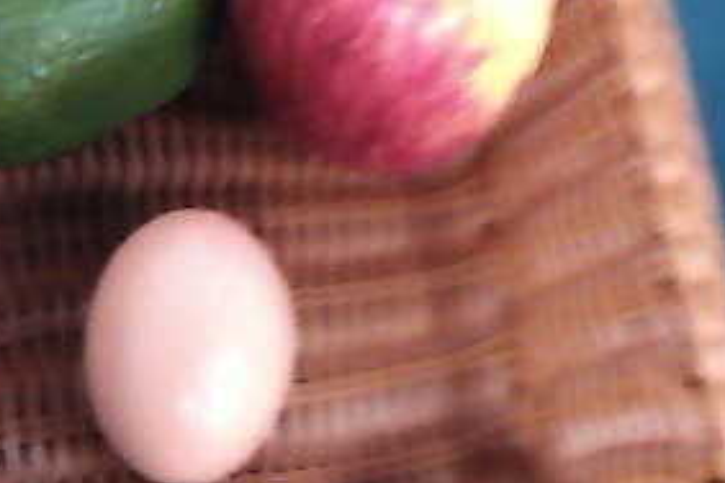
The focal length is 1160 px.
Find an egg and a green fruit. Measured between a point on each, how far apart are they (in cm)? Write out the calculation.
Egg: pixel (191, 327), depth ~ 23.8 cm
Green fruit: pixel (42, 14), depth ~ 23.3 cm
Difference across the image ~ 6.8 cm
Depth difference = 23.8 - 23.3 = 0.5 cm
Total distance = sqrt(difference across the image**2 + depth difference**2) = sqrt(6.8**2 + 0.5**2) = 6.8 cm
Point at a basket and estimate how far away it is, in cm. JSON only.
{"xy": [523, 317], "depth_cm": 29.3}
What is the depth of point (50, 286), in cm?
27.2
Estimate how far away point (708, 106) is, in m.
0.338
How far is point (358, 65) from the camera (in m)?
0.241
